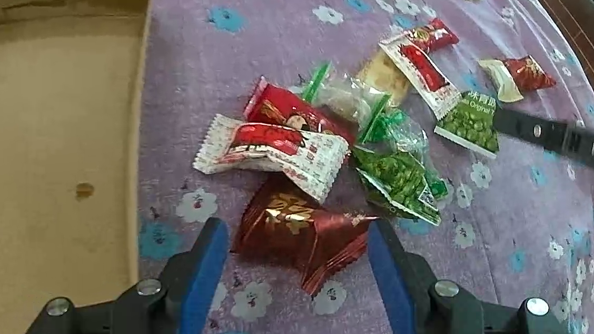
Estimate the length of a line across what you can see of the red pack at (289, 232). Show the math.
Physical size ≈ 5.6 cm
Edge pixels: (244, 212), (355, 261)
Size in pixels = √((355 − 244)² + (261 − 212)²) = 121 px
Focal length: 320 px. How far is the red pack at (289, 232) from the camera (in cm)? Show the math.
Depth = focal length × physical size ÷ size in pixels = 320 × 5.6 ÷ 121 = 14.8 cm
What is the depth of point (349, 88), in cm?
19.3
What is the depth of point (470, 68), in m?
0.28
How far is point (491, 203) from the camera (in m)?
0.21
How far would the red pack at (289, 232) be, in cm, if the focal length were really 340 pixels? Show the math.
Depth = focal length × physical size ÷ size in pixels = 340 × 5.6 ÷ 121 = 15.7 cm
